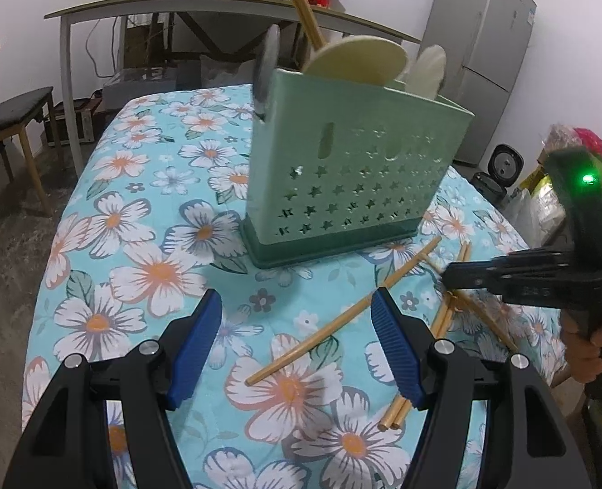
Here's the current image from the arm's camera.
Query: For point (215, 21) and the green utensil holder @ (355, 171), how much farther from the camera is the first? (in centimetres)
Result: By about 103.3 centimeters.
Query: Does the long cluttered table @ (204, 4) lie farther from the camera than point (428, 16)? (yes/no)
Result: No.
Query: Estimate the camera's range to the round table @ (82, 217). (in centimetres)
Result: Maybe 18.8 centimeters.
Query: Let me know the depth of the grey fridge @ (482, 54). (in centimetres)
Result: 125.7 centimeters or so.
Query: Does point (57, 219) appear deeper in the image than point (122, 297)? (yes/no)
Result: Yes.
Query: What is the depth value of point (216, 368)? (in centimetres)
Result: It's about 14.7 centimeters away.
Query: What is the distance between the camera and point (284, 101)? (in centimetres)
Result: 12.9 centimeters from the camera.
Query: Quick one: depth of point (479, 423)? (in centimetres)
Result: Point (479, 423) sits about 13.8 centimeters away.
